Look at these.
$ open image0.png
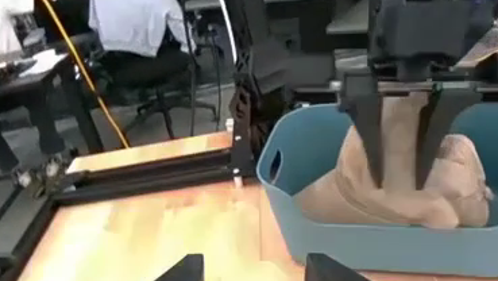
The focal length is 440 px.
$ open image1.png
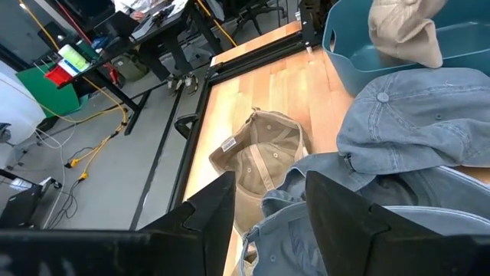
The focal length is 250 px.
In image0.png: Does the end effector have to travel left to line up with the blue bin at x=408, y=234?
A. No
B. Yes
A
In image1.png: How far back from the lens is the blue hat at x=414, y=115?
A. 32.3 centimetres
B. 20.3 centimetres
A
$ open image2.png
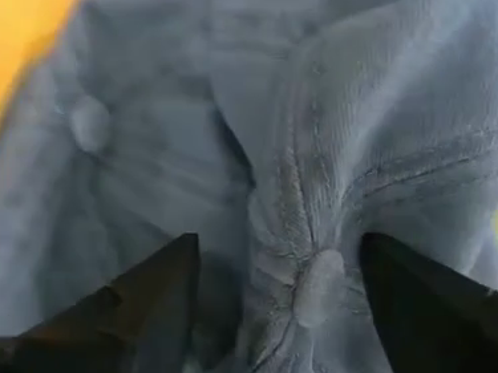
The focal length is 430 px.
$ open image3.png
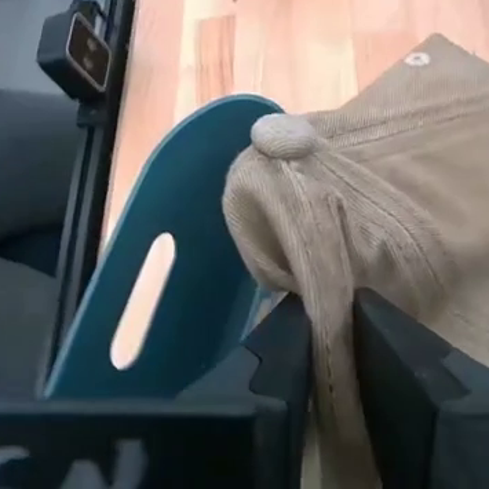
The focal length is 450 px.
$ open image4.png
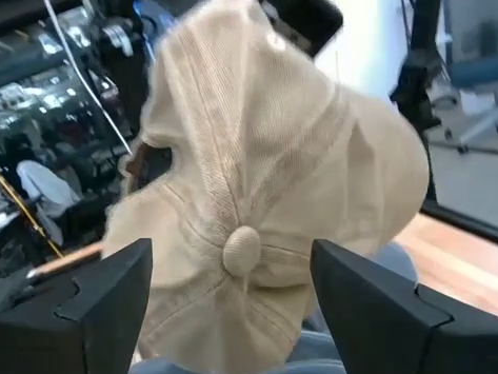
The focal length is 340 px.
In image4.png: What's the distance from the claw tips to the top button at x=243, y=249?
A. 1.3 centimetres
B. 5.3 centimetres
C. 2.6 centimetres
A
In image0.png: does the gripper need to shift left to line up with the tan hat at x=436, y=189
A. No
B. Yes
A
